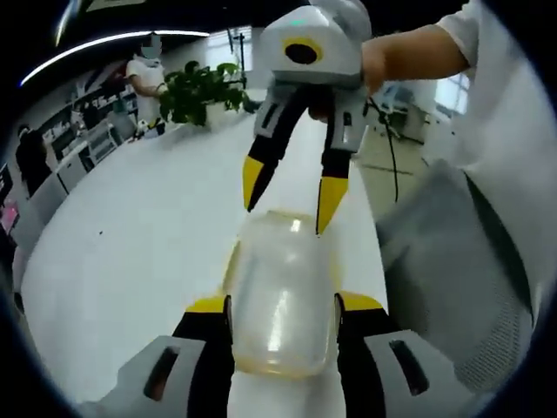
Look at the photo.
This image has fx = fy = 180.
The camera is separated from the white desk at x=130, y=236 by 281 mm.
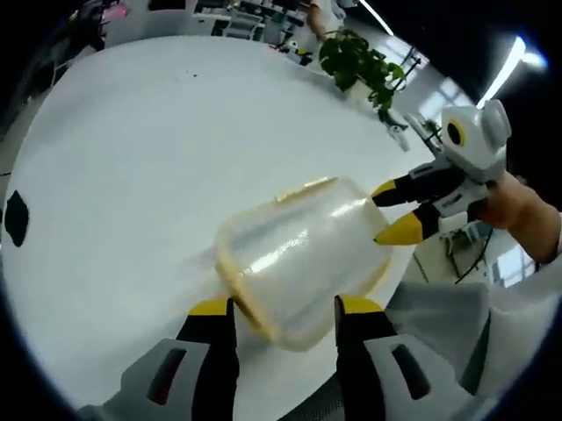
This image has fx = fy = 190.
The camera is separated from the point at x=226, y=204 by 207 mm.
